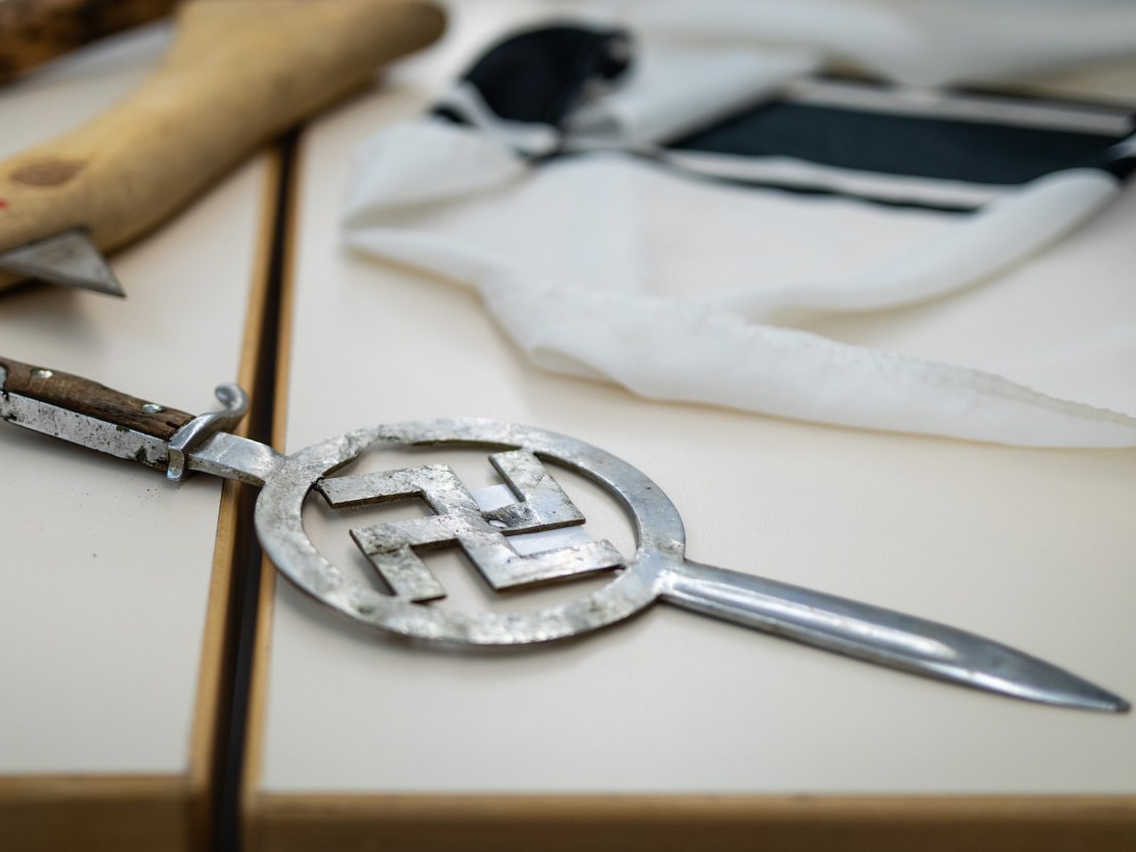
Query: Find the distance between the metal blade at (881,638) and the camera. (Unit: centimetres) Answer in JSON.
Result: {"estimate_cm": 68.8}
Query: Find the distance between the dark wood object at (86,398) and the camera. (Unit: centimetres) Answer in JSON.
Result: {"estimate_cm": 76.3}
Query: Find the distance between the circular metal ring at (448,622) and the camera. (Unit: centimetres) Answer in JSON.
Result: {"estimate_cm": 68.0}
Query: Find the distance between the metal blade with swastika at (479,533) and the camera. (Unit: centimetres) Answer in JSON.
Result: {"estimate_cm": 72.7}
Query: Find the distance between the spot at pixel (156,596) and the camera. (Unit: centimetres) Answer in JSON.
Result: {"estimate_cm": 70.0}
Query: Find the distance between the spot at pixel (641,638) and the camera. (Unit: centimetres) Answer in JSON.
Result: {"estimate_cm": 69.7}
